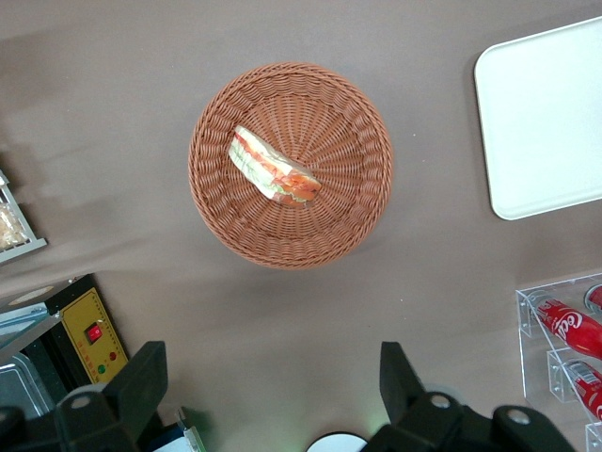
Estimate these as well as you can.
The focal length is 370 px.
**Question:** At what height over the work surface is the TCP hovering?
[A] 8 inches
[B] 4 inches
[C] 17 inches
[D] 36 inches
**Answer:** C

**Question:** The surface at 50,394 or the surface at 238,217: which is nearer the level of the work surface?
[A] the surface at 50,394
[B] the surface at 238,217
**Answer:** B

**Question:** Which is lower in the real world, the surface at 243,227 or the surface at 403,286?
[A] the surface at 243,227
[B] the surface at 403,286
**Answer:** B

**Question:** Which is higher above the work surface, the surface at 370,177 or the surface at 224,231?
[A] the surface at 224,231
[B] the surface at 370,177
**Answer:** A

